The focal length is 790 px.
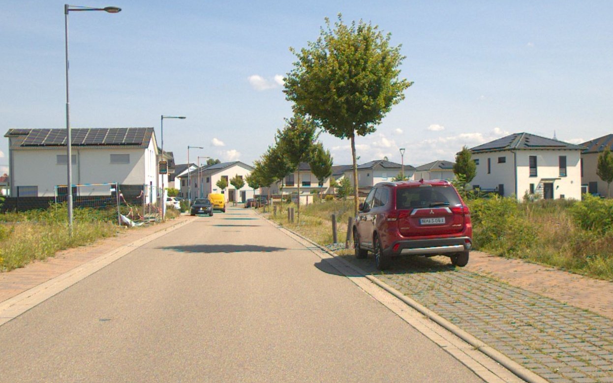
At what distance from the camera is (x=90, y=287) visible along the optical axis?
1275cm

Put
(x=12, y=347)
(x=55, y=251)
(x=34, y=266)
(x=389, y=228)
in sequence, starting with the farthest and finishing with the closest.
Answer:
1. (x=55, y=251)
2. (x=34, y=266)
3. (x=389, y=228)
4. (x=12, y=347)

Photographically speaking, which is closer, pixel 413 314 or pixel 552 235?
pixel 413 314

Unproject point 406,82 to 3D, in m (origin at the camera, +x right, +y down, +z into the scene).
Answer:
(2.77, -2.89, 22.20)

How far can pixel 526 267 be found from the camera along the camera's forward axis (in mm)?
14873

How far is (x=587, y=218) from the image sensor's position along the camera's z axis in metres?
17.2

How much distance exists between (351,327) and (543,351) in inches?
89.1

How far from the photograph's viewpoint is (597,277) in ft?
42.5

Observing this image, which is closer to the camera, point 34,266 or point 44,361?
point 44,361

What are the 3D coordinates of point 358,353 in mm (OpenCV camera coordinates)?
(502, 1479, 7617)

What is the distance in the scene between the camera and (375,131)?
2211 cm

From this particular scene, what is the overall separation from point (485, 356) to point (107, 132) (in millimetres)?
65631

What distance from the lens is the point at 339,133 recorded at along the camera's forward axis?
2184 centimetres

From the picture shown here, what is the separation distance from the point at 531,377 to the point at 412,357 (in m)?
1.19

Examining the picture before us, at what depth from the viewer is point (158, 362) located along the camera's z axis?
7.21m

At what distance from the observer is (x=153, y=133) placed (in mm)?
73016

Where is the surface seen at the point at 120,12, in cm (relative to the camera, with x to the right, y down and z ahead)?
(-532, -488, 2252)

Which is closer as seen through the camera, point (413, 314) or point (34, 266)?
point (413, 314)

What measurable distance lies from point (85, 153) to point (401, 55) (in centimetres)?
5065

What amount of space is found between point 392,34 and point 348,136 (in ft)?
9.57

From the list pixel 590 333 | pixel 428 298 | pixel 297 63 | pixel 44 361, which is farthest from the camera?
pixel 297 63

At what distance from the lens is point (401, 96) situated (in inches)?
873

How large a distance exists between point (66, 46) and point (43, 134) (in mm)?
49964
